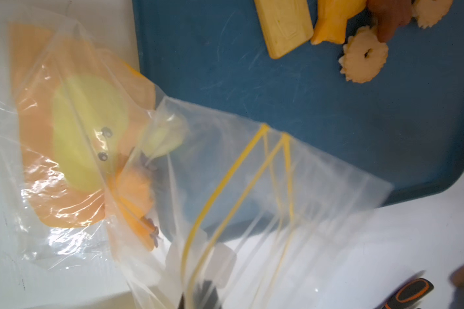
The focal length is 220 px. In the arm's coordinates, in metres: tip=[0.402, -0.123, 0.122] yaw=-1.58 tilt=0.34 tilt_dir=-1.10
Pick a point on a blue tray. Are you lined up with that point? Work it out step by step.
Blue tray: at (402, 124)
Spot straight below the gripper: (164, 194)
Gap right in the image: about 0.248 m
Gap up in the image: about 0.047 m
Image right, in the arm's axes = (cos(yaw), sin(yaw)) = (cos(-1.58), sin(-1.58)) = (-0.009, -1.000)
Image up, in the arm's axes = (-sin(yaw), cos(yaw)) = (1.000, -0.009)
Move = gap right * image right + gap up * image up = 0.248 * (-0.009, -1.000) + 0.047 * (1.000, -0.009) = (0.045, -0.248) m
Target = tip + move = (0.402, -0.123) + (0.045, -0.248) = (0.447, -0.371) m
Length of the move = sqrt(0.045^2 + (-0.248)^2) = 0.252 m
Lined up (within 0.02 m)? 0.252 >= 0.02, so no
